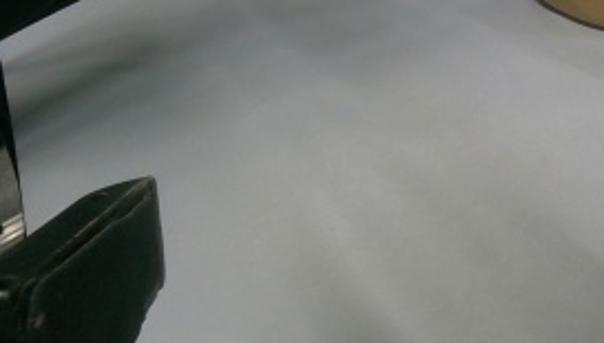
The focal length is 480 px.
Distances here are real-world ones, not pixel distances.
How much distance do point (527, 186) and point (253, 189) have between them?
0.411 feet

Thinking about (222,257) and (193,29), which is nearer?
(222,257)

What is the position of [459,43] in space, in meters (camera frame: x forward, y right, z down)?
(0.267, 0.090, -0.073)

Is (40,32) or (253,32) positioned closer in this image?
(253,32)

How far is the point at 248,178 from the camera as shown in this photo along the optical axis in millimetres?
244

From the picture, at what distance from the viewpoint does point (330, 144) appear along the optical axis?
0.242 meters

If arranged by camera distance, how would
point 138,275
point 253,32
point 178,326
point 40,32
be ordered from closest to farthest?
point 138,275, point 178,326, point 253,32, point 40,32

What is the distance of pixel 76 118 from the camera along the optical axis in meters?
0.330

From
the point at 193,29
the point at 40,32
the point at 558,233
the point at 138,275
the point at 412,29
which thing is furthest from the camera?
the point at 40,32

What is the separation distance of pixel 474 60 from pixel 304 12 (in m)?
0.136

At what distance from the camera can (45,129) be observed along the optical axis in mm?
332

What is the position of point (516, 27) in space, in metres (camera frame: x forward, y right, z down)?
(0.261, 0.121, -0.081)

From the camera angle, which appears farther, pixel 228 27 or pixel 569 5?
pixel 228 27

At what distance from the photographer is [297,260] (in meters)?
0.202

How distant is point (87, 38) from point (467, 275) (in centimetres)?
36.6

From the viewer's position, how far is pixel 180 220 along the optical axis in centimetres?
23.9

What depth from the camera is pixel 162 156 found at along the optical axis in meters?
0.276

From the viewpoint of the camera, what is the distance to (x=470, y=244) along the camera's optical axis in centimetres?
18.2

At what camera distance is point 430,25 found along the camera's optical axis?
11.24 inches

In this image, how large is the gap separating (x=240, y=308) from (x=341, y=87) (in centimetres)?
13.5

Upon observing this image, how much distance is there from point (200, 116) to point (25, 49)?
23.4 centimetres

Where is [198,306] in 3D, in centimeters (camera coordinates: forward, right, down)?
(20.2, -4.2, 5.5)

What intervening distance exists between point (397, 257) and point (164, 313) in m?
0.099
